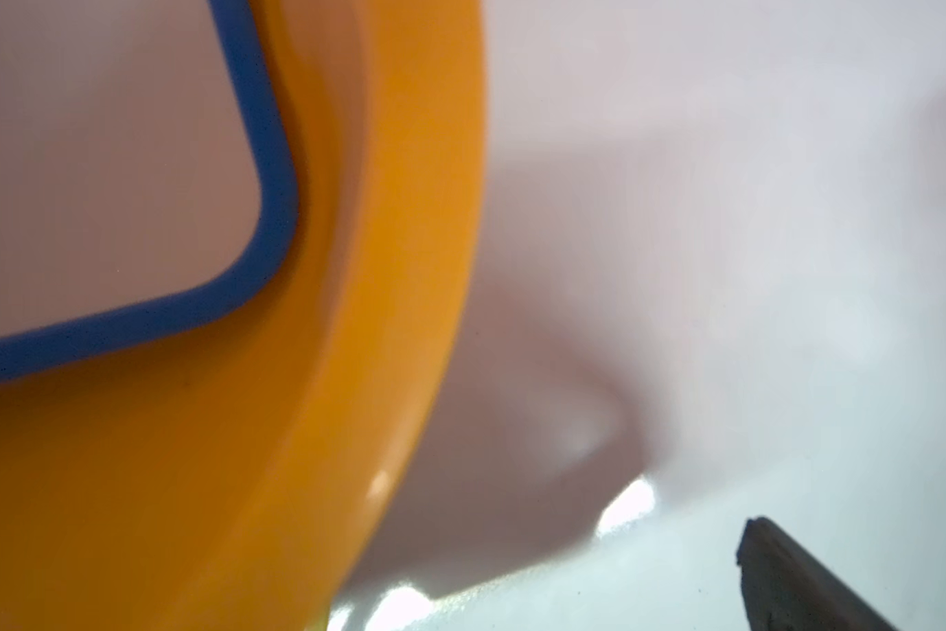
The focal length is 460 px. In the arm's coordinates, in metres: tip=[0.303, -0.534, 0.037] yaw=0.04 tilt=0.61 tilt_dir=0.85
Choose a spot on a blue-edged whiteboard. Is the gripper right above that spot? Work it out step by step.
Blue-edged whiteboard: at (94, 193)
Where the gripper would land: (497, 501)
Gap right in the picture ≈ -0.071 m
Gap up in the picture ≈ 0.065 m
Picture right, in the arm's axes = (cos(yaw), sin(yaw)) = (cos(0.04), sin(0.04)) = (0.999, 0.040)
Picture up, in the arm's axes = (-sin(yaw), cos(yaw)) = (-0.040, 0.999)
Move = gap right × picture right + gap up × picture up = -0.071 × (0.999, 0.040) + 0.065 × (-0.040, 0.999) = (-0.074, 0.062) m
New position = tip + move = (0.303, -0.534) + (-0.074, 0.062) = (0.229, -0.472) m
Distance to move = √((-0.074)² + 0.062²) = 0.097 m
Lined up (within 0.02 m)? 0.097 ≥ 0.02, so no
